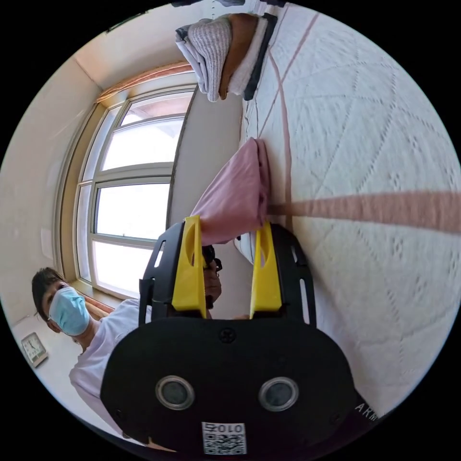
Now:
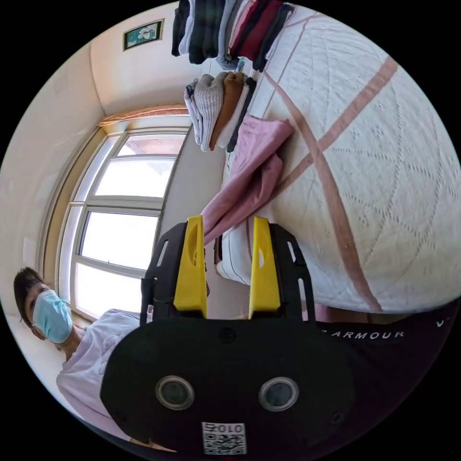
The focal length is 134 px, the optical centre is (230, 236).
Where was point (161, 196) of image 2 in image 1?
[172, 160]
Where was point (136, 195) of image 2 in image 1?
[145, 162]
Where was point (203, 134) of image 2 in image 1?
[208, 79]
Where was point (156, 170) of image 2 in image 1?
[166, 132]
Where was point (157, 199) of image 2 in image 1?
[167, 164]
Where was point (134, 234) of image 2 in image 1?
[146, 204]
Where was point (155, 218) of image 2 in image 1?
[167, 185]
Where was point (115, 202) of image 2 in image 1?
[123, 174]
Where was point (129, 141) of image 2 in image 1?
[133, 109]
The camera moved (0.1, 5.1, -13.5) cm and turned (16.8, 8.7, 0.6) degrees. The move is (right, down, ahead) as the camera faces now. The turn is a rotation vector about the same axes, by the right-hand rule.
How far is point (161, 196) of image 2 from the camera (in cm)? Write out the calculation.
In image 1: (172, 160)
Lens distortion: too large to triangulate
Depth by eye ≈ 137.4 cm
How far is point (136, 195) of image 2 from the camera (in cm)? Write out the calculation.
In image 1: (145, 162)
Lens distortion: too large to triangulate
Depth by eye ≈ 132.9 cm
